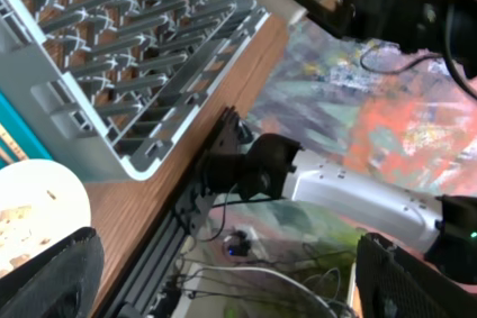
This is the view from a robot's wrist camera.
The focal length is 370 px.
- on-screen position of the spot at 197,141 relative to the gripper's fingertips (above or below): above
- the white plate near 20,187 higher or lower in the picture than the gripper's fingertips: higher
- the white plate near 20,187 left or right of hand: left
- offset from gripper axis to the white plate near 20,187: 19.2 cm left; 13.3 cm down
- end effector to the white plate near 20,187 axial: 20.0 cm
